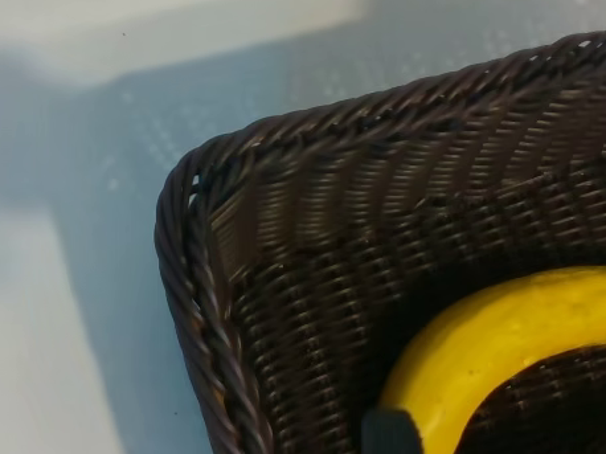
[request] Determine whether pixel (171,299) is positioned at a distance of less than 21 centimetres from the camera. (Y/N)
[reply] Y
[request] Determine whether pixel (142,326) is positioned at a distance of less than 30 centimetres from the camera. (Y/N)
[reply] Y
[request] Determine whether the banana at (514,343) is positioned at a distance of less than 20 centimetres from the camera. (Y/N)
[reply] Y
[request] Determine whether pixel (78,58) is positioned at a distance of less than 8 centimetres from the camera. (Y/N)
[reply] N
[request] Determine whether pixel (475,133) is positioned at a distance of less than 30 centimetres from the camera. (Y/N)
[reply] Y
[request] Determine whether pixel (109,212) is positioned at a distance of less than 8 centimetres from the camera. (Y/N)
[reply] N
